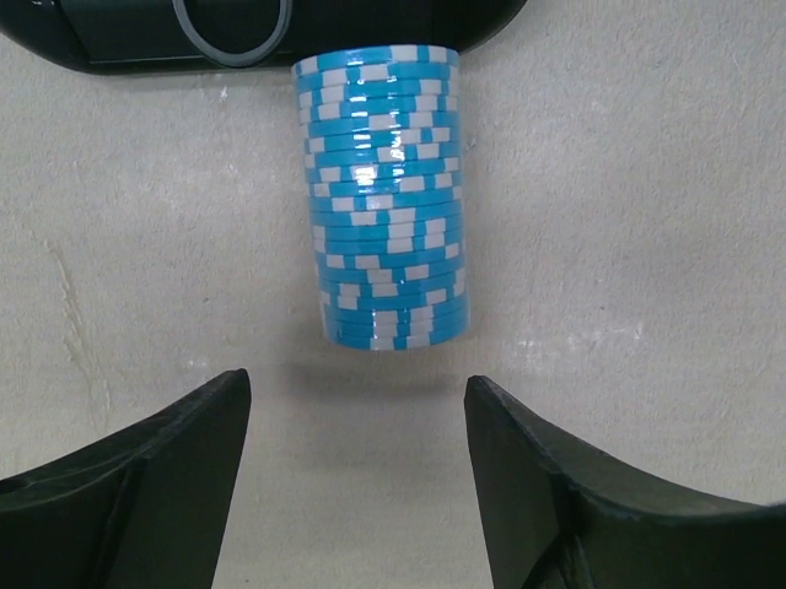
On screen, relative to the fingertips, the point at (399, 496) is lower.
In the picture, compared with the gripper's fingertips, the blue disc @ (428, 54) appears higher.
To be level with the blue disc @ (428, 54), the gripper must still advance 32 millimetres.
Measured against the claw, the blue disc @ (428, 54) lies right.
